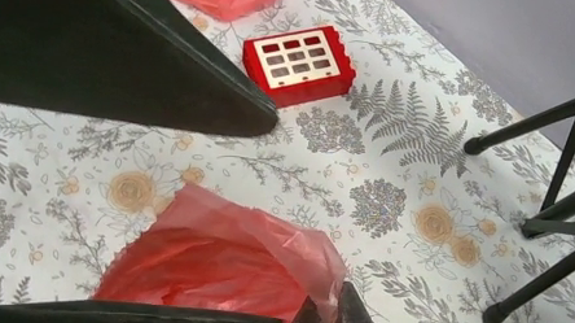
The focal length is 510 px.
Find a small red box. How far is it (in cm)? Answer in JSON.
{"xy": [299, 66], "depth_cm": 49.9}
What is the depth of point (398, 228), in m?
0.501
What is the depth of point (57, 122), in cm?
46.6
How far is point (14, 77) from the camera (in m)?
0.117
